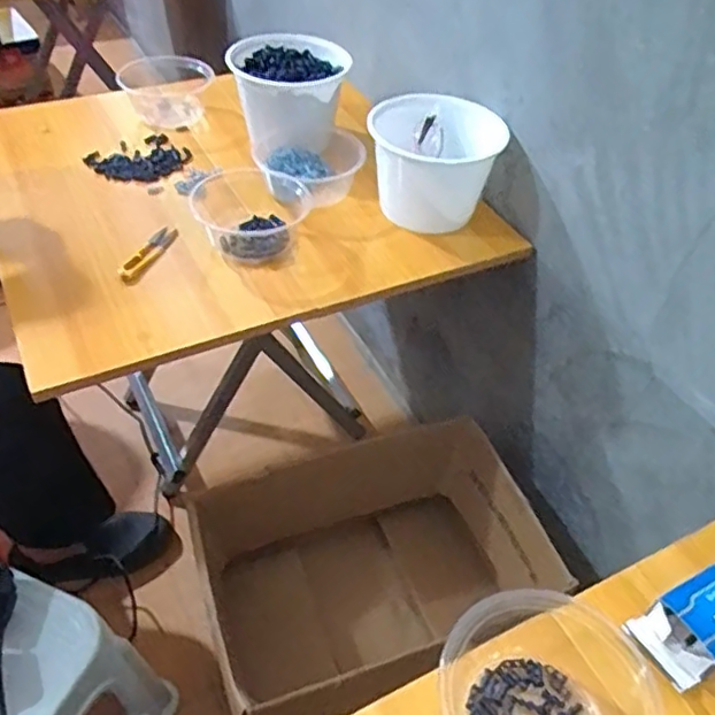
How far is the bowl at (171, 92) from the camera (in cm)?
108.2
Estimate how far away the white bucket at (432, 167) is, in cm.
90.1
